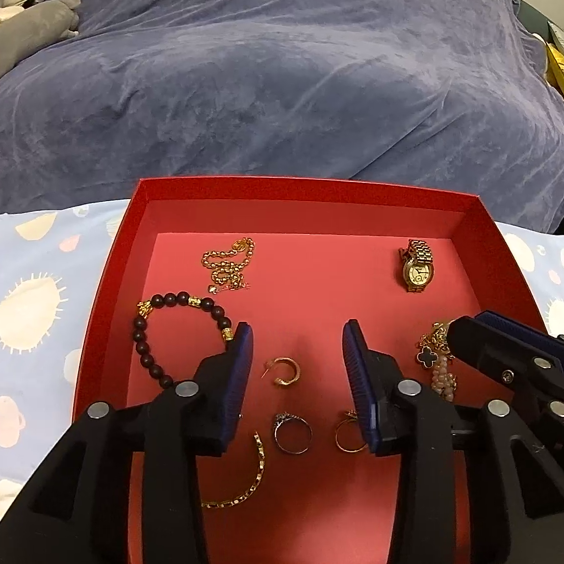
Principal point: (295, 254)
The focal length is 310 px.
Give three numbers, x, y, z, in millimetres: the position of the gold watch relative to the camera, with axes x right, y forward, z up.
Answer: (78, 192, -6)
